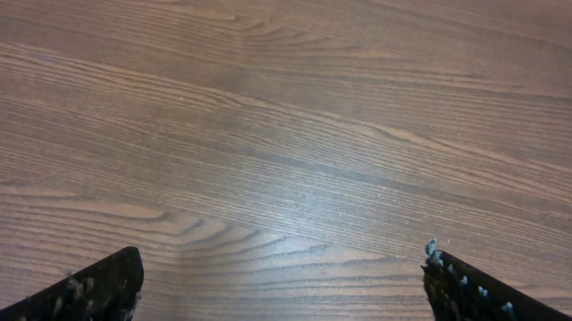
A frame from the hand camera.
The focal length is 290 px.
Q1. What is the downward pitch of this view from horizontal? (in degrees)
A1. 71 degrees

